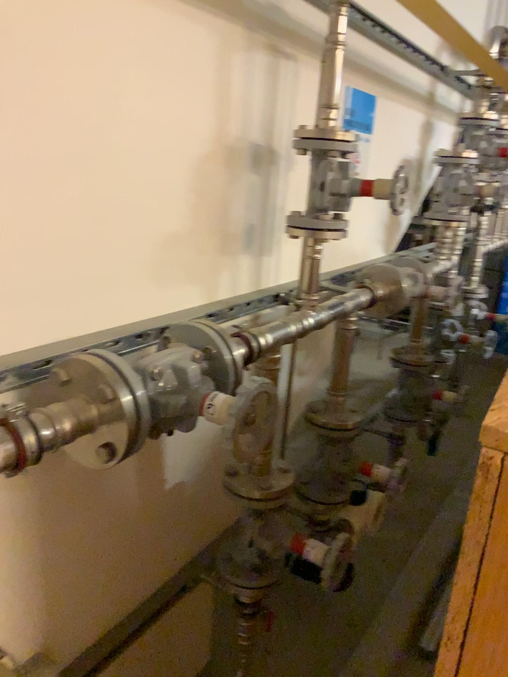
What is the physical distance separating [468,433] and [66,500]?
2877 mm

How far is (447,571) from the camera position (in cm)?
224

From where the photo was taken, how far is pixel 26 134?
32.3 inches

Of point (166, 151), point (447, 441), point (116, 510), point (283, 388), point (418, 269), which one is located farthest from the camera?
point (447, 441)

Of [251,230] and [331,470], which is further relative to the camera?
[331,470]

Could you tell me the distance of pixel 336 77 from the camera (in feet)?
3.83

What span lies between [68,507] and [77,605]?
0.76 ft

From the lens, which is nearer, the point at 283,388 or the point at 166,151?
the point at 166,151

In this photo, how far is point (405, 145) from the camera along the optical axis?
210 centimetres

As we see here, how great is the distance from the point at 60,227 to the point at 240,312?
1.43 ft

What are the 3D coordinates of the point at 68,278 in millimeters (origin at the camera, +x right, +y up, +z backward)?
(-307, 89, -941)

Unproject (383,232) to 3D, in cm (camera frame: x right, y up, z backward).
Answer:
(48, 36, -206)

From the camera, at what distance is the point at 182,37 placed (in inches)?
40.9

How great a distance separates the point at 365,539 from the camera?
2469mm

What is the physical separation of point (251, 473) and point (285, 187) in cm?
73

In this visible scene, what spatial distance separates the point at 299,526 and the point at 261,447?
1.51 feet

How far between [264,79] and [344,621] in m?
1.79

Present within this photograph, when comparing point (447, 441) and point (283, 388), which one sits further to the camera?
point (447, 441)

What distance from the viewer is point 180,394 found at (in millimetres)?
831

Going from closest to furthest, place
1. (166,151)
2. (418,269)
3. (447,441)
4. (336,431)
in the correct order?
(166,151)
(336,431)
(418,269)
(447,441)

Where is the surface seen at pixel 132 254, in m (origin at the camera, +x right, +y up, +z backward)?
(-0.23, 0.14, -1.05)

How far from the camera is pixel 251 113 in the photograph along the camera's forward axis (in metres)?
1.26

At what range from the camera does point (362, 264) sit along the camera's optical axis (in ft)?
5.99
